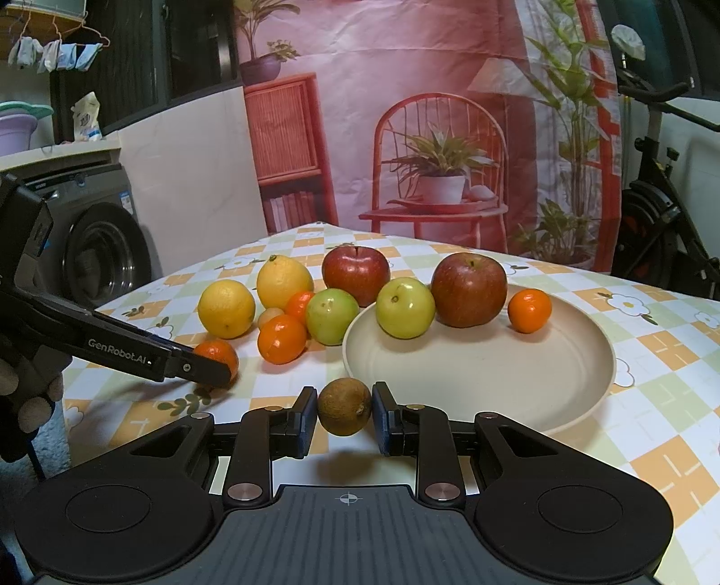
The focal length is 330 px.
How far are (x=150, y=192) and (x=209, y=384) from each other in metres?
1.32

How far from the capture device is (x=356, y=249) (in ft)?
1.08

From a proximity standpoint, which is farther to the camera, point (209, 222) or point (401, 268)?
point (209, 222)

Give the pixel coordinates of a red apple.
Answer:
[468, 295]

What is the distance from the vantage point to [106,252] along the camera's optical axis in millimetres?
1057

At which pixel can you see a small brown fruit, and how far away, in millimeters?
[344,411], 134 millimeters

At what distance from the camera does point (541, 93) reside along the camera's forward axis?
73.1 centimetres

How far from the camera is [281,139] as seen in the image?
0.83 metres

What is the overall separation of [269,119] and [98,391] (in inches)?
32.42

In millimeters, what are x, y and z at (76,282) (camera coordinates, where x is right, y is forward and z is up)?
(-876, 832, 104)

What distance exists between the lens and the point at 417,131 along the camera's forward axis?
2.690 ft

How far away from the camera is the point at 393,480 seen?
0.16 meters

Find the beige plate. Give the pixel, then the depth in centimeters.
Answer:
[517,387], 19.8 centimeters

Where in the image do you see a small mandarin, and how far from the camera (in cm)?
(530, 310), 23.6 cm

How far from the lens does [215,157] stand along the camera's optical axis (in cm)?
112.4

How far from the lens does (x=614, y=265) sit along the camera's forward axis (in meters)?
1.00

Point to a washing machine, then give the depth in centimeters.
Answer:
[104,252], 105.2 centimeters

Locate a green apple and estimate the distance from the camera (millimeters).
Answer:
[405,306], 248 millimeters

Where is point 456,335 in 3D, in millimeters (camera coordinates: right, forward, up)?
(90, 261, -17)

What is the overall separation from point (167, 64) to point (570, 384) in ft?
5.66

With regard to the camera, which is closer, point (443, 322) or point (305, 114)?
point (443, 322)

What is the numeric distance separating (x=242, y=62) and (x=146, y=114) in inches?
27.18

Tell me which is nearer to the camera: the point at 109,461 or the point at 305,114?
the point at 109,461
